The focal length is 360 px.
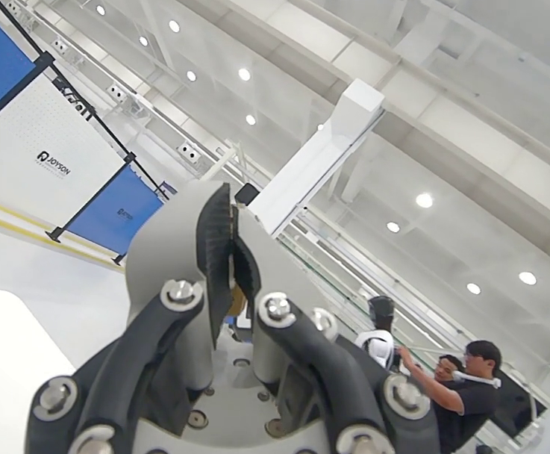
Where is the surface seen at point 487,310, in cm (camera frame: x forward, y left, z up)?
(720.8, -413.7, -161.7)

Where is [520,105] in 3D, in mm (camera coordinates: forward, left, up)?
(5096, -3441, 1697)

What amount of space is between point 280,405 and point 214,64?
7.678m

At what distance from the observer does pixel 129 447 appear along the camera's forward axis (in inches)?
2.64

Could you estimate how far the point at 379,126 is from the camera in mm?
5816

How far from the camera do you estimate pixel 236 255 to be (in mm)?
128

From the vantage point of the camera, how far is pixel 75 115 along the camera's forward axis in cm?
260.9

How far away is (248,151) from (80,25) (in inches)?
185.09

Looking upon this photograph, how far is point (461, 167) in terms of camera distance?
5.683m

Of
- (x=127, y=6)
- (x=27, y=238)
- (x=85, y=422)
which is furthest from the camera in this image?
(x=127, y=6)

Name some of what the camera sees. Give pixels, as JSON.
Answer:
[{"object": "key", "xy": [236, 299]}]

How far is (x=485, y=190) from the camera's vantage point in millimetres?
5656

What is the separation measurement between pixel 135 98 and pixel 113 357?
7.926m

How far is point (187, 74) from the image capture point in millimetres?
7427

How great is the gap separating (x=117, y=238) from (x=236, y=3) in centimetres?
449.8

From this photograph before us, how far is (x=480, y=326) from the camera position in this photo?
7227 mm

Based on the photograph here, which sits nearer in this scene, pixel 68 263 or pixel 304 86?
pixel 68 263

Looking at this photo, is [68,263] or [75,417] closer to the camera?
[75,417]
